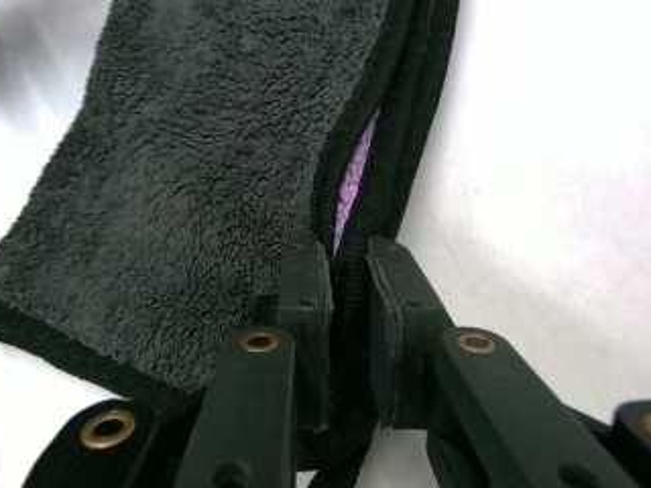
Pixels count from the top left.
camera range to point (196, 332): 12.4 cm
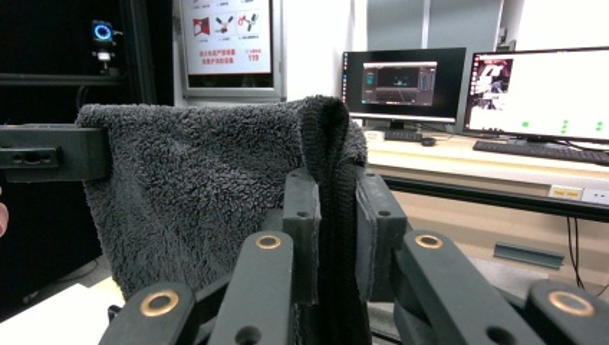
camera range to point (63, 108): 126.2 cm
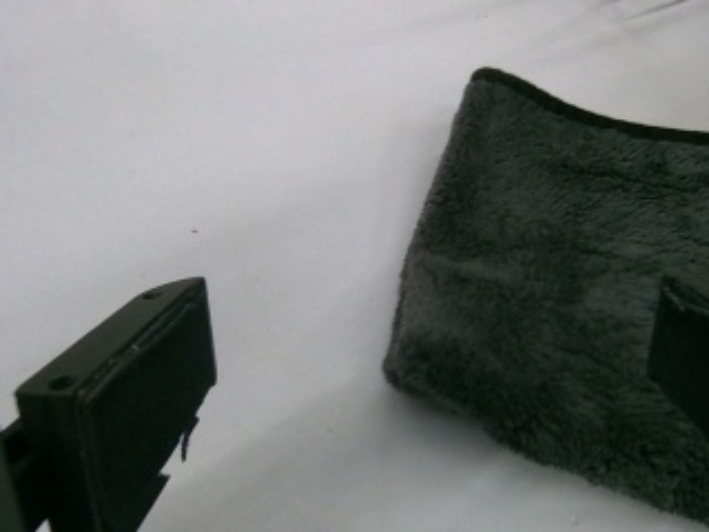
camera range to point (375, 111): 22.1 cm
